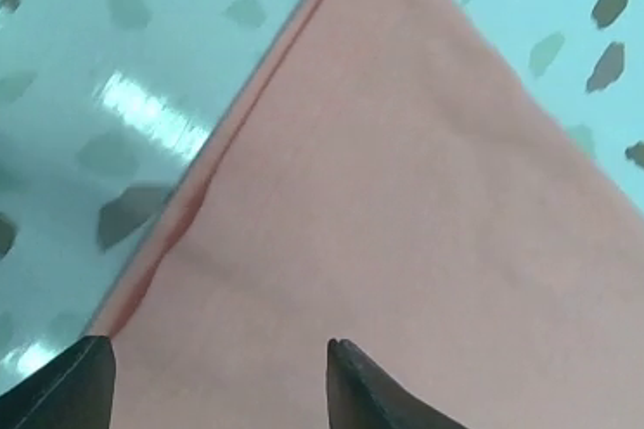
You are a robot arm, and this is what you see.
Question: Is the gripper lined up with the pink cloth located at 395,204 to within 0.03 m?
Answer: no

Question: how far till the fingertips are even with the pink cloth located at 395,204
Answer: It's 7.8 cm.

